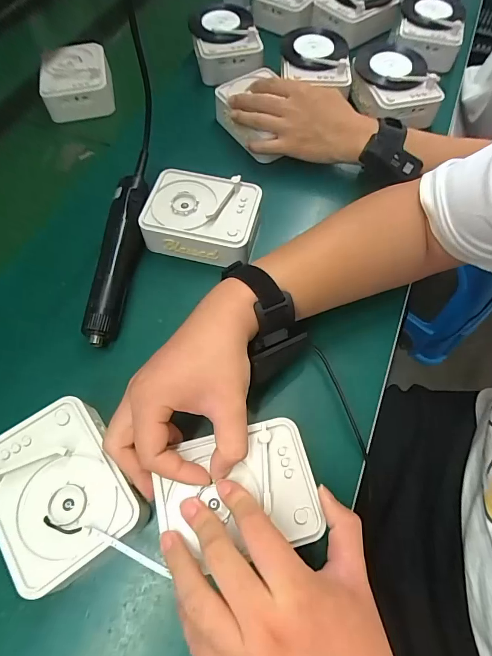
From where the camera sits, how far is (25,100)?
543mm

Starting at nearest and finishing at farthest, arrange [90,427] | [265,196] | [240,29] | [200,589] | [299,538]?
1. [200,589]
2. [299,538]
3. [90,427]
4. [265,196]
5. [240,29]

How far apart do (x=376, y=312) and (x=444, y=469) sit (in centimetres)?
19.6

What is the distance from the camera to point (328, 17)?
616mm

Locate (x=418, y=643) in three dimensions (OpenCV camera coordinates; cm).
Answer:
(17.0, 31.2, 37.3)

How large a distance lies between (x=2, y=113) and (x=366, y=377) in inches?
23.62

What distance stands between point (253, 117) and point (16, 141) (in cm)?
33.2

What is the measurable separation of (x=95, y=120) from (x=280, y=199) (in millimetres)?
324

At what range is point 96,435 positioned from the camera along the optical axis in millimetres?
319

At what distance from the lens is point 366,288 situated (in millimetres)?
390

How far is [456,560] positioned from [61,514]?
389 mm

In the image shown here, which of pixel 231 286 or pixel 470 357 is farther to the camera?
pixel 470 357

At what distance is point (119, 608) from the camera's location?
0.986 feet

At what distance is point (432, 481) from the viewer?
1.403ft

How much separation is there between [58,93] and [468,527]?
735 millimetres

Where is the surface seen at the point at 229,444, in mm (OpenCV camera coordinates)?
(-12, 87, 281)

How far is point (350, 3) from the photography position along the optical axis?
62.1cm

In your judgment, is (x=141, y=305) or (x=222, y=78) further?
(x=222, y=78)

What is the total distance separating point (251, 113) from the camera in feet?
1.580

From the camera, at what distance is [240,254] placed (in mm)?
416

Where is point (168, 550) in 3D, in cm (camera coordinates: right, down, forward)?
(-5.5, 15.9, 27.0)

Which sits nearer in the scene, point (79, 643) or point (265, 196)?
point (79, 643)

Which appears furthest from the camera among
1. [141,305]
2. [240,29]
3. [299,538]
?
[240,29]
